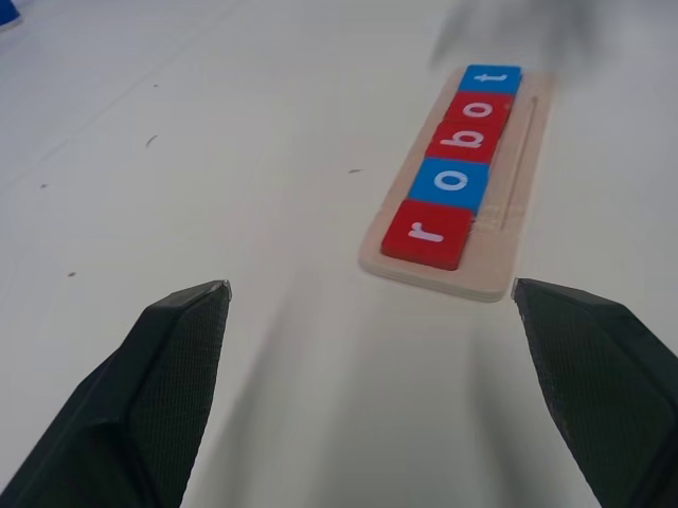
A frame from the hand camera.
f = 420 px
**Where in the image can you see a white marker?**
no white marker in view

